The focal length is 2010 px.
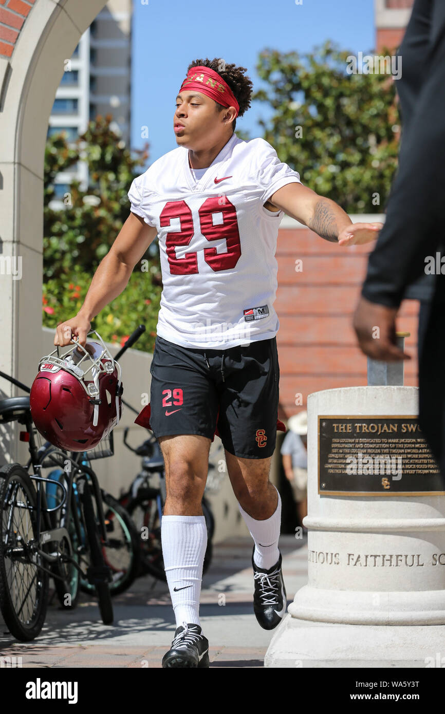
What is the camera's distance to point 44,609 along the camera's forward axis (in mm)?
10508

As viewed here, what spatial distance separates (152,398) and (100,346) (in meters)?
0.63

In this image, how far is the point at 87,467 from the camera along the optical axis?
12047mm

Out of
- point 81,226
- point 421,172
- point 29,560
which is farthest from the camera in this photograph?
point 81,226

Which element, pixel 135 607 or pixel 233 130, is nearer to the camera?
pixel 233 130

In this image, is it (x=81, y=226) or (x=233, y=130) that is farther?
(x=81, y=226)

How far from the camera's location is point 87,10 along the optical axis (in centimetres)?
1220

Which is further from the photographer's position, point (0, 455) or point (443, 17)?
point (0, 455)

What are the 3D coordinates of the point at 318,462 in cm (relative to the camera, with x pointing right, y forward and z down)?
(47, 987, 52)

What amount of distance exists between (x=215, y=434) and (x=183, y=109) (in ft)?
4.37

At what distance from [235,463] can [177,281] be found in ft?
2.65

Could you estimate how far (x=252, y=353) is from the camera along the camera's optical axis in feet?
26.3

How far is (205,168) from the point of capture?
8.12 meters

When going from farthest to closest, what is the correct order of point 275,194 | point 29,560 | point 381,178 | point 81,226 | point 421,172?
point 381,178, point 81,226, point 29,560, point 275,194, point 421,172

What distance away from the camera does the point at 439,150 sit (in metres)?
3.72

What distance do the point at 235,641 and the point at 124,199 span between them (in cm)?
2766

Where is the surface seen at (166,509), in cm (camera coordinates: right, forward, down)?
(-22, 792, 60)

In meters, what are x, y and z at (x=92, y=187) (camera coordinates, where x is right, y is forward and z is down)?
(-2.51, 38.75, -3.27)

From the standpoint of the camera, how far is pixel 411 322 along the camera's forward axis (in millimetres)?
34906

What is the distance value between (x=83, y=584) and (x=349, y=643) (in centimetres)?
463

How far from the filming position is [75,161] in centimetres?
3794

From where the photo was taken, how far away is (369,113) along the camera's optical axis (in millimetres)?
57156
